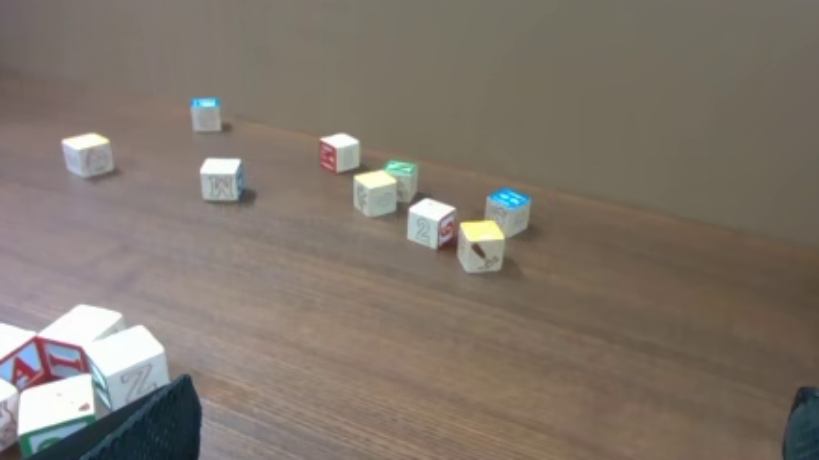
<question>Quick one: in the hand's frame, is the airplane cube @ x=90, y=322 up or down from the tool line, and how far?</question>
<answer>down by 13.5 cm</answer>
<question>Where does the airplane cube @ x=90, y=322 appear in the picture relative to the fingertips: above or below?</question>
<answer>above</answer>
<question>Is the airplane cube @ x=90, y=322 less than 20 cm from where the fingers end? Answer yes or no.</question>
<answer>no</answer>
